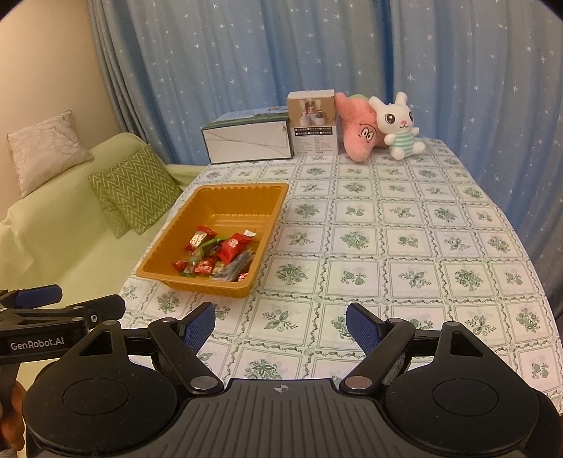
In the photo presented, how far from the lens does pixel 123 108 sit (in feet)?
4.266

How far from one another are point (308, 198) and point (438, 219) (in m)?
0.291

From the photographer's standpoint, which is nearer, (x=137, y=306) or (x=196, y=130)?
(x=137, y=306)

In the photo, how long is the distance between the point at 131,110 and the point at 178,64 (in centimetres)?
48.4

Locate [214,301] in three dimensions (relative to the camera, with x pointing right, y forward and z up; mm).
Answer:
(-107, 415, -93)

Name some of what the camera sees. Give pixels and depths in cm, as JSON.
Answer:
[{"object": "orange plastic tray", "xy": [165, 254], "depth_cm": 45.8}, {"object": "white rabbit plush", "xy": [397, 127], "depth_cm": 61.8}, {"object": "smaller product box", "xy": [311, 123], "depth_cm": 69.5}, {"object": "white box", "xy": [247, 141], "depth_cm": 74.9}, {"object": "pink plush", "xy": [357, 132], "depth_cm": 67.8}]

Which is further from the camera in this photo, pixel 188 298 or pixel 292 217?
pixel 292 217

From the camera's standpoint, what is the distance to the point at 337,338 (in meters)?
0.335

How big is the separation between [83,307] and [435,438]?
0.186 metres

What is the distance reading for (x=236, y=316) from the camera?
0.387 metres

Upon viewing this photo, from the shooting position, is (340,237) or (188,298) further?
(340,237)

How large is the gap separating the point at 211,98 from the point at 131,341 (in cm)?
129.3

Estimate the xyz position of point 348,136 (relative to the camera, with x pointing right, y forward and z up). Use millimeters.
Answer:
(194, 693, 308)

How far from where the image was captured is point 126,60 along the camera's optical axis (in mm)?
1039

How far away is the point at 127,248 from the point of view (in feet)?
3.705

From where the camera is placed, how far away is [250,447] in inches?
1.50

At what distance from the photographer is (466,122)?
2.333ft

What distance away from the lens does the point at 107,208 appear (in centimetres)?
117.1
